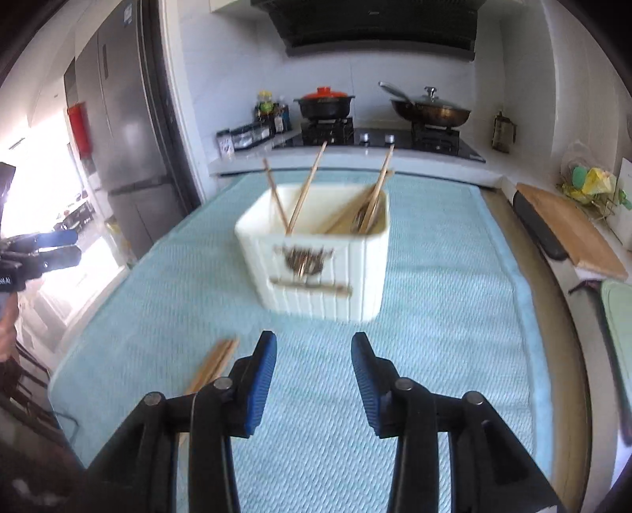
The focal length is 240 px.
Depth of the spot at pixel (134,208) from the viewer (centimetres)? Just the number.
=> 109.1
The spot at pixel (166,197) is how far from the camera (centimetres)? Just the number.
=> 93.8
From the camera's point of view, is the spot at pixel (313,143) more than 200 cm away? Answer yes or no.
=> no
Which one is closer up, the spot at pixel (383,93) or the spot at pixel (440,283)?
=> spot at pixel (440,283)
